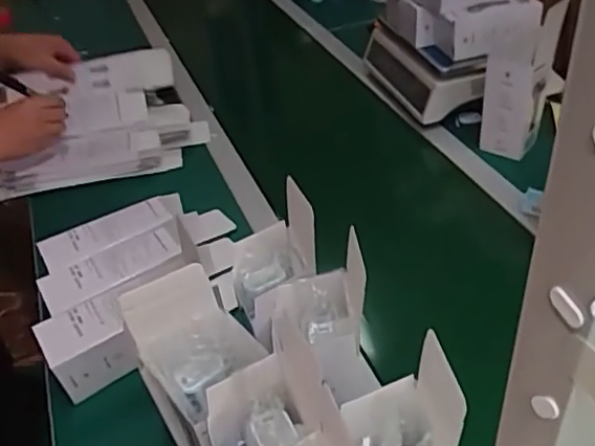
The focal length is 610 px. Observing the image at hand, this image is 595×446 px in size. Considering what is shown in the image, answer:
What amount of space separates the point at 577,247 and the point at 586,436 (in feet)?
0.366

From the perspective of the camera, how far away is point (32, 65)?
1.074 metres

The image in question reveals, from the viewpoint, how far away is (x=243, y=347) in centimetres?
50.2

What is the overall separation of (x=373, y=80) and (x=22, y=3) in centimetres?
113.2

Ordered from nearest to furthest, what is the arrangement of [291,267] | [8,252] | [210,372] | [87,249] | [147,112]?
1. [210,372]
2. [291,267]
3. [87,249]
4. [147,112]
5. [8,252]

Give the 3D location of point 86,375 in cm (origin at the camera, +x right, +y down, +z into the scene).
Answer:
(-22.8, 16.6, 68.1)

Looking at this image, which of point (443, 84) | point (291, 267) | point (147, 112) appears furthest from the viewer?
point (147, 112)

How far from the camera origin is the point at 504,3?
97.3 cm

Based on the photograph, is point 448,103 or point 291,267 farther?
point 448,103

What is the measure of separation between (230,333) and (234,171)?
2.462 ft

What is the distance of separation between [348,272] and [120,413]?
299 millimetres

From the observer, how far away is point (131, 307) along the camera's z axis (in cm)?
47.2

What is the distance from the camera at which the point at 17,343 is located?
162.6 cm

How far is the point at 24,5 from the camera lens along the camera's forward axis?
179.7cm

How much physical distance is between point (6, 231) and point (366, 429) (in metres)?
1.272

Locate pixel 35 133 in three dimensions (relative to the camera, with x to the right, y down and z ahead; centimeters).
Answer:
(-40.2, -13.7, 98.1)

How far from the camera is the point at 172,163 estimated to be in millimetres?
1061

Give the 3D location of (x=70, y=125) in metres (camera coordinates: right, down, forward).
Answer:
(-0.383, -0.166, 1.077)

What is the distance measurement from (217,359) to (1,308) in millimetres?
1237

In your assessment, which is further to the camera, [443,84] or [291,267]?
[443,84]

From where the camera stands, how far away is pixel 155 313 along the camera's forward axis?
484 millimetres

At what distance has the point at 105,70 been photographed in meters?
1.114

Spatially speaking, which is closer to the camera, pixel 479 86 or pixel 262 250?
pixel 262 250
